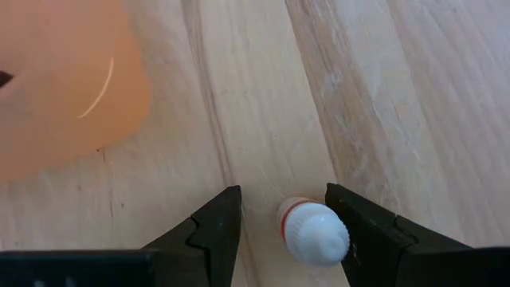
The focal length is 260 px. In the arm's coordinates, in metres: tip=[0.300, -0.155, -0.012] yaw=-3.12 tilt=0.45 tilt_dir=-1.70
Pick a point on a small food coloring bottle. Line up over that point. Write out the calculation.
Small food coloring bottle: at (312, 232)
Spot straight below the gripper: (281, 191)
Error right in the image: about 0.002 m
Error up in the image: about -0.008 m
Image right, in the arm's axes = (cos(yaw), sin(yaw)) = (cos(-3.12), sin(-3.12)) = (-1.000, -0.022)
Image up, in the arm's axes = (-sin(yaw), cos(yaw)) = (0.022, -1.000)
Move = error right * image right + error up * image up = 0.002 * (-1.000, -0.022) + (-0.008) * (0.022, -1.000) = (-0.002, 0.008) m
Goal = tip + move = (0.300, -0.155) + (-0.002, 0.008) = (0.298, -0.147) m
Distance to move = sqrt((-0.002)^2 + 0.008^2) = 0.008 m
Lined up before the move (within 0.02 m)? 0.008 < 0.02, so yes
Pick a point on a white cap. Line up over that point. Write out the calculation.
White cap: at (327, 238)
Spot straight below the gripper: (281, 191)
Error right in the image: about 0.006 m
Error up in the image: about -0.009 m
Image right, in the arm's axes = (cos(yaw), sin(yaw)) = (cos(-3.12), sin(-3.12)) = (-1.000, -0.022)
Image up, in the arm's axes = (-sin(yaw), cos(yaw)) = (0.022, -1.000)
Move = error right * image right + error up * image up = 0.006 * (-1.000, -0.022) + (-0.009) * (0.022, -1.000) = (-0.006, 0.009) m
Goal = tip + move = (0.300, -0.155) + (-0.006, 0.009) = (0.294, -0.146) m
Distance to move = sqrt((-0.006)^2 + 0.009^2) = 0.011 m
Lined up before the move (within 0.02 m)? 0.011 < 0.02, so yes
